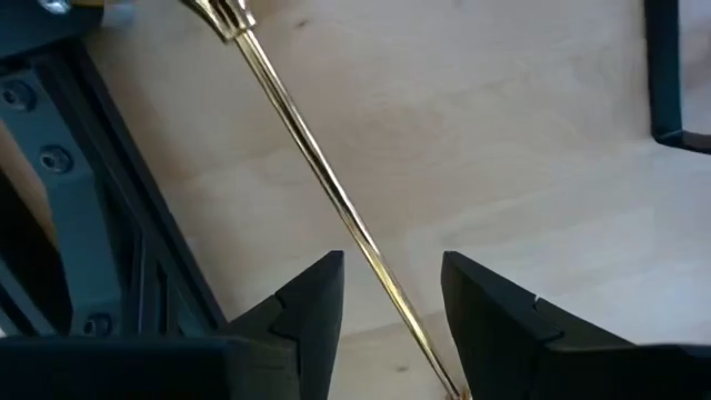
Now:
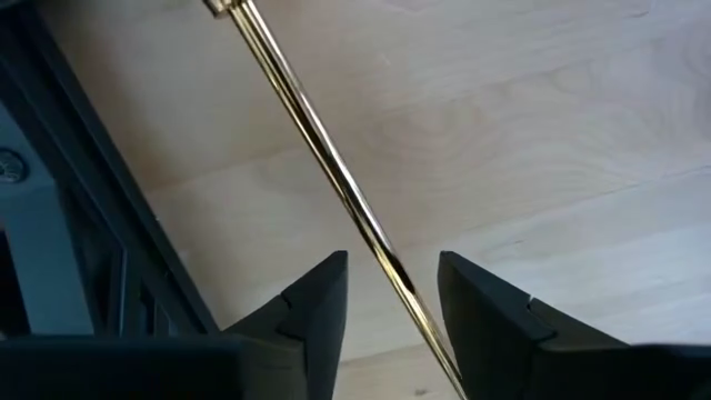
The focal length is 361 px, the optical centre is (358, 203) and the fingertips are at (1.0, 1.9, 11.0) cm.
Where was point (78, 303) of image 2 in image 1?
[108, 276]
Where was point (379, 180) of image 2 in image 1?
[360, 176]
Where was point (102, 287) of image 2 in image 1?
[127, 263]
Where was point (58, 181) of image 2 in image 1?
[95, 172]
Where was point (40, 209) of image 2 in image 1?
[80, 195]
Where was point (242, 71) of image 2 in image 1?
[244, 86]
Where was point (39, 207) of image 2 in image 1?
[80, 193]
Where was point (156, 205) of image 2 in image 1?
[170, 197]
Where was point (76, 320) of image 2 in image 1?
[106, 290]
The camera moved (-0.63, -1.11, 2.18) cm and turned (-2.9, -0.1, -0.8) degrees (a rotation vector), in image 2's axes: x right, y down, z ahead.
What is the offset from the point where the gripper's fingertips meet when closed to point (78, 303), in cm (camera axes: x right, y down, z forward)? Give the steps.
Same point in image 1: (108, 276)
Lens distortion: small
Without the rotation = (108, 276) rotated by (2.9, 0.1, 0.8) degrees = (110, 254)
Shift in y = 254 - 303 = -49 px
Pixels from centre = 254 - 203 = 51 px
Depth = (focal length * move down - pixels from centre * move ahead) / shift = (361 * (-1.11) - 51 * 2.18) / (-49) = (-400.71 - 111.18) / (-49) = -511.89 / (-49) = 10.4 cm
Right of the camera = (x - centre x) * depth / focal length = (78 - 358) * 10.4 / 361 = -8.1 cm
Down from the camera = (y - centre y) * depth / focal length = (303 - 203) * 10.4 / 361 = 2.9 cm
From the fingertips = (right, down, depth) - fingertips = (-8.1, 2.9, 10.4) - (1.0, 1.9, 11.0) = (-9.1, 1.0, -0.6) cm
Is that point where the fingertips would close? no
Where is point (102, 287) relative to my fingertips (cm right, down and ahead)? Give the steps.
Same point in image 1: (127, 263)
Lens distortion: small
Without the rotation = (127, 263) rotated by (2.9, 0.1, 0.8) degrees = (129, 241)
Shift in y = 241 - 287 = -46 px
Pixels from centre = 241 - 203 = 38 px
Depth = (focal length * move down - pixels from centre * move ahead) / shift = (361 * (-1.11) - 38 * 2.18) / (-46) = (-400.71 - 82.84) / (-46) = -483.55 / (-46) = 10.5 cm
Right of the camera ≈ -7.6 cm
Down from the camera ≈ 2.5 cm
From the fingertips = (right, down, depth) - fingertips = (-7.6, 2.5, 10.5) - (1.0, 1.9, 11.0) = (-8.6, 0.6, -0.5) cm
Is that point where the fingertips would close? no
